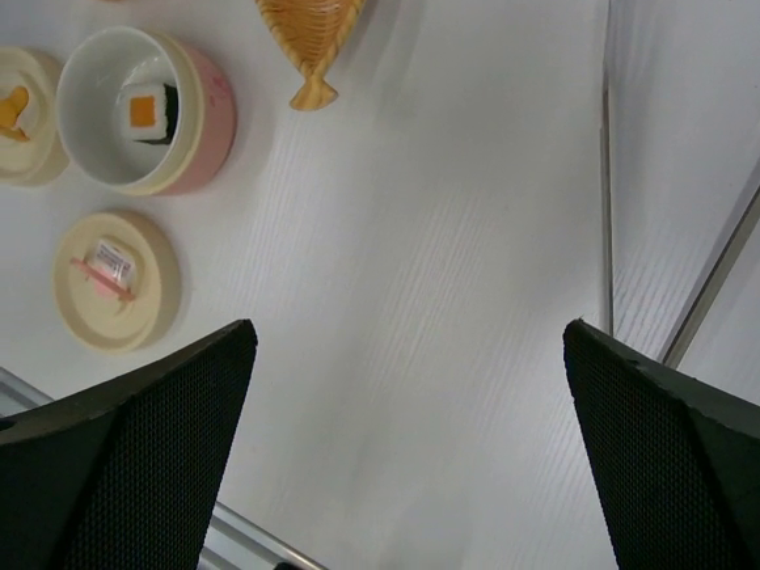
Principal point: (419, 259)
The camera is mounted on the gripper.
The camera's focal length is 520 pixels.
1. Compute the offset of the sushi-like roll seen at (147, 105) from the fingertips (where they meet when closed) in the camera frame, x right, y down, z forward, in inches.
[-7.5, -5.1, 8.4]
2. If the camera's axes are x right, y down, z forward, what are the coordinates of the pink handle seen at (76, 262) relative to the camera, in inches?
[-10.7, 0.1, 15.9]
